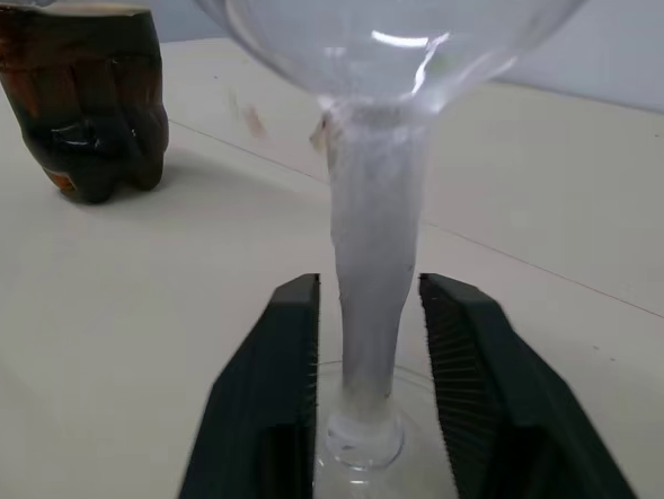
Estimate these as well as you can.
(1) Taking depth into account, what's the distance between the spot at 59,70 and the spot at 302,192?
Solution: 13.6 cm.
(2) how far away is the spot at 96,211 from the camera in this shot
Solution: 24.1 cm.
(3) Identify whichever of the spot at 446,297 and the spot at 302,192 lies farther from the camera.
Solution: The spot at 302,192.
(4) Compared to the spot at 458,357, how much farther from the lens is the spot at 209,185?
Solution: 19.8 cm.
